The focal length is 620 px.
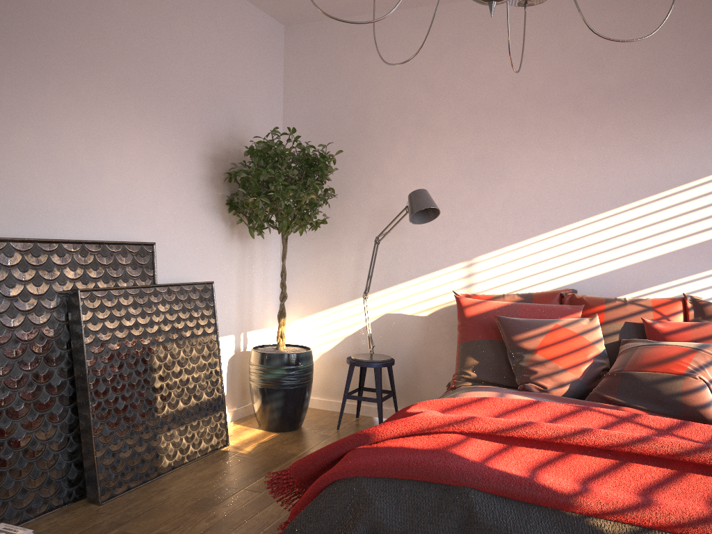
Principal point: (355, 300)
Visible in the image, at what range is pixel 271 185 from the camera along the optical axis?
3.75 m

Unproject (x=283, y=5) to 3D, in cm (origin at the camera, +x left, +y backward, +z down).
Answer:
(50, -428, -205)

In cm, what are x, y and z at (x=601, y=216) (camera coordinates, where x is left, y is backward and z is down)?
(-154, -386, -53)

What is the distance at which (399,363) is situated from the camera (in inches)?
176

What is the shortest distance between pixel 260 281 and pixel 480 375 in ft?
6.26

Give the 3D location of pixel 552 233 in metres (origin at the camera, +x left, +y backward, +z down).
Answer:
(-1.27, -3.99, -0.43)

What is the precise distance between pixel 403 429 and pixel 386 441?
0.12 meters

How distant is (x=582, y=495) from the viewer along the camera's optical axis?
190cm

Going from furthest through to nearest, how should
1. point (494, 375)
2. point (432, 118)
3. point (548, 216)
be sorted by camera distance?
point (432, 118) > point (548, 216) > point (494, 375)

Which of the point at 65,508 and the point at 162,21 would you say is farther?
the point at 162,21

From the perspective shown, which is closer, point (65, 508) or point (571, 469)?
point (571, 469)

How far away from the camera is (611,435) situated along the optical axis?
2048mm

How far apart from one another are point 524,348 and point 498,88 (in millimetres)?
1833

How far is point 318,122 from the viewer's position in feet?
15.1

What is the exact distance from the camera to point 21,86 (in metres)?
2.72

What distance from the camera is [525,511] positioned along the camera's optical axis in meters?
1.93

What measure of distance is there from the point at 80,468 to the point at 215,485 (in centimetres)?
66

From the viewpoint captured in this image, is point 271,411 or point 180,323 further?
point 271,411

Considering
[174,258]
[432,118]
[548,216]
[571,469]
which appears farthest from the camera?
[432,118]

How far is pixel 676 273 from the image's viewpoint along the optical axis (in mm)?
3713

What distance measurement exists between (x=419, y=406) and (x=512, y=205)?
1.91 m

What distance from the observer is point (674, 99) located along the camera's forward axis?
366cm

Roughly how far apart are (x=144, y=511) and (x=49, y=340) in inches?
35.4
